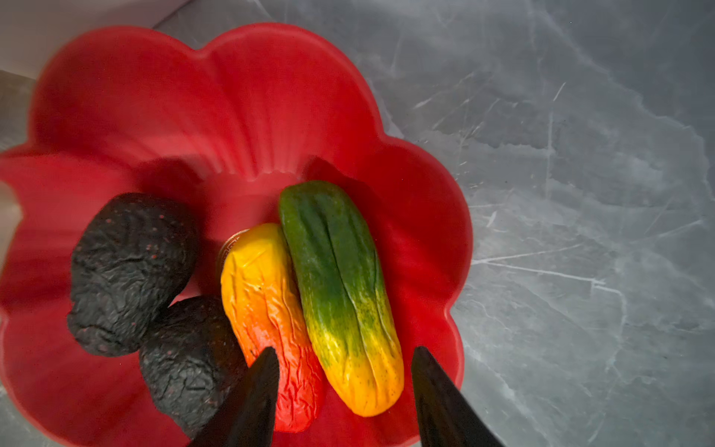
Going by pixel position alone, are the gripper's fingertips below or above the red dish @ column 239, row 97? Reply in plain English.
The gripper's fingertips appear below the red dish @ column 239, row 97 in the picture.
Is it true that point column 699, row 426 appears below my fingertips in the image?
Yes.
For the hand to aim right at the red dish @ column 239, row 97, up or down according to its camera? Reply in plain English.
Go up.
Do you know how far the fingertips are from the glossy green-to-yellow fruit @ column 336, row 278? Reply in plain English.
The glossy green-to-yellow fruit @ column 336, row 278 is 3.7 centimetres away.
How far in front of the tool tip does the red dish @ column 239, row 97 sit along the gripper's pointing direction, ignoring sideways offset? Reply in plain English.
The red dish @ column 239, row 97: 7.7 centimetres.
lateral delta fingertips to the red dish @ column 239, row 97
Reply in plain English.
Roughly 5.3 centimetres to the left for the red dish @ column 239, row 97.
